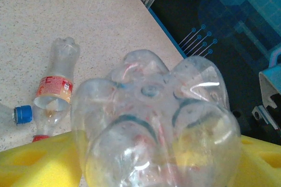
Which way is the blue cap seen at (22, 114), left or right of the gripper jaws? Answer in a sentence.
The side of the gripper that the blue cap seen at (22, 114) is on is the left.
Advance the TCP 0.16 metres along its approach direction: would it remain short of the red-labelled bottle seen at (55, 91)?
Yes.
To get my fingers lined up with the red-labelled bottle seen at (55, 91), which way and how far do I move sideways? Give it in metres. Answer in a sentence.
To be in line with the red-labelled bottle seen at (55, 91), the fingertips should slide 0.178 metres to the left.
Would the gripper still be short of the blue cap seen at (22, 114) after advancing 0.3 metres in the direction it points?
No.
